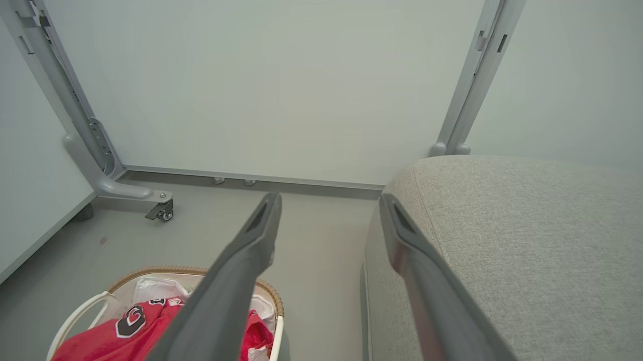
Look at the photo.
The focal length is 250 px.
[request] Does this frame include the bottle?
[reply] No.
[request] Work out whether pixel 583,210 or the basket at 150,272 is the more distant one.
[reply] The basket at 150,272.
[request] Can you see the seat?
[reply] Yes.
